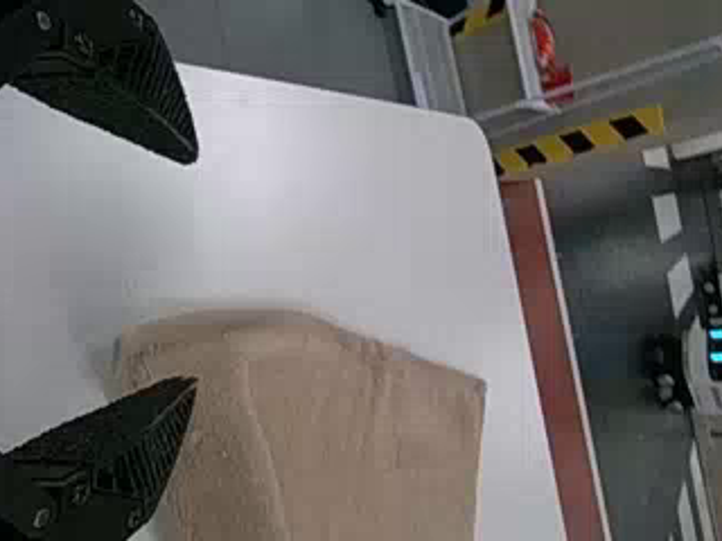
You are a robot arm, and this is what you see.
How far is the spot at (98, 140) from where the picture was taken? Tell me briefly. I'd estimate 22.6 cm.
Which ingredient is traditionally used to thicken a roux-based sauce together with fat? Flour
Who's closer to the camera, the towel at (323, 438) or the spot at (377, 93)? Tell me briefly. The towel at (323, 438) is nearer.
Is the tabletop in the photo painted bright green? No, the tabletop is white.
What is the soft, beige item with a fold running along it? It is a piece of cloth that appears to be a towel.
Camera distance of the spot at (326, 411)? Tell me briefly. Looks like 30.1 cm.
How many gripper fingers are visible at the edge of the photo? Two gripper fingers are visible.
